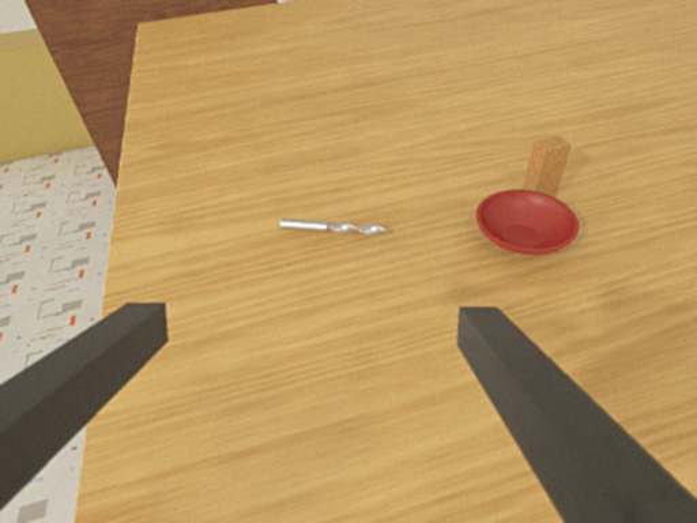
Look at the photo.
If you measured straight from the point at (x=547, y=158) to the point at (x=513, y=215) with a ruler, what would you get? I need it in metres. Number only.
0.06
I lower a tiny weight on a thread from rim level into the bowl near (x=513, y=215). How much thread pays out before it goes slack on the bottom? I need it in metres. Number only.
0.02
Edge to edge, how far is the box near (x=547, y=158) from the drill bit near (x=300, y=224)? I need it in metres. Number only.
0.14
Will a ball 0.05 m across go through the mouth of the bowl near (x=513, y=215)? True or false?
true
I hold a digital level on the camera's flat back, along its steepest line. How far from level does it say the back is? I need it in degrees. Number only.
46
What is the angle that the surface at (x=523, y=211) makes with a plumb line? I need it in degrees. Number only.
54
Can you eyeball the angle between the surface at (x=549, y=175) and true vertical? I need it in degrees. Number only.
0
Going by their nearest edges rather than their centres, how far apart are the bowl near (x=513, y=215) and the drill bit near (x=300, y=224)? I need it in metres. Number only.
0.08
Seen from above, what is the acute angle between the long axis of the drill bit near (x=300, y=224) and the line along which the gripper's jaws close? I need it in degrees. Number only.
10
